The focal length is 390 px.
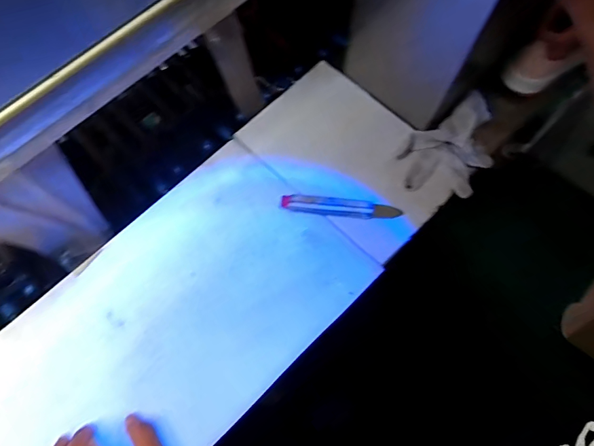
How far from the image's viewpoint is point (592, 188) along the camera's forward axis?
3.887ft

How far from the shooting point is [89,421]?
0.471 m

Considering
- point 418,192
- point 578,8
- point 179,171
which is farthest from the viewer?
point 179,171

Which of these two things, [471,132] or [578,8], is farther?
[471,132]

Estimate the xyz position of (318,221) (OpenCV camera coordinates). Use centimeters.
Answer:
(2.9, -0.2, 55.2)

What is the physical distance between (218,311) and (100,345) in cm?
15.4

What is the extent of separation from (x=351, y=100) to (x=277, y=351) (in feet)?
1.256

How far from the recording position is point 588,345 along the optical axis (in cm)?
107.9

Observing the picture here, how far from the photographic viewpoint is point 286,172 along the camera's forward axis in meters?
0.588

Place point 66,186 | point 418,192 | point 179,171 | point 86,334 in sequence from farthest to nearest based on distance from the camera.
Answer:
point 179,171, point 418,192, point 86,334, point 66,186

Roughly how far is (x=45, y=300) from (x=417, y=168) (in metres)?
0.541

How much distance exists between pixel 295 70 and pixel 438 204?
1.132ft

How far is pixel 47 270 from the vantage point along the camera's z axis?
0.572 meters

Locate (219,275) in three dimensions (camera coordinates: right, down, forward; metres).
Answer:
(-0.104, 0.070, 0.527)

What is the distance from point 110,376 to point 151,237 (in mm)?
184

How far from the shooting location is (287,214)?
1.814ft

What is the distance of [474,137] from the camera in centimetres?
58.9

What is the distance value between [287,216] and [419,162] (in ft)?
0.666

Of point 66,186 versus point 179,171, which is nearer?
point 66,186

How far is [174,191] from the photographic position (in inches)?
22.48

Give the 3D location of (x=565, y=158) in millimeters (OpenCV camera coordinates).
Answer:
(799, -193, 1196)

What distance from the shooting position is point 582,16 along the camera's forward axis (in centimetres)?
30.3

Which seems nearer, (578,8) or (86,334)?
(578,8)
